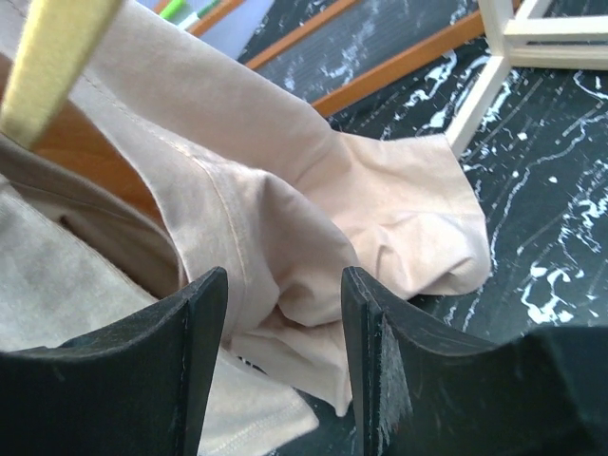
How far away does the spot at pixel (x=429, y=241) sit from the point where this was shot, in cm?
Estimated at 28 centimeters.
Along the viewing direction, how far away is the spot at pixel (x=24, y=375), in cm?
Roughly 4 centimeters from the viewpoint.
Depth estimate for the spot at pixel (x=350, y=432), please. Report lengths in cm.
The spot at pixel (x=350, y=432) sits about 29 centimeters away.
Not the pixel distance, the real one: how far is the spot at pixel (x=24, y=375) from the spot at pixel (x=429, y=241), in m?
Around 0.27 meters, point to point.
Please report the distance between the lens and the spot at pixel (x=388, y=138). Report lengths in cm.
About 39 centimeters.
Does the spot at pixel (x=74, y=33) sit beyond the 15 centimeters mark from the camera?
no
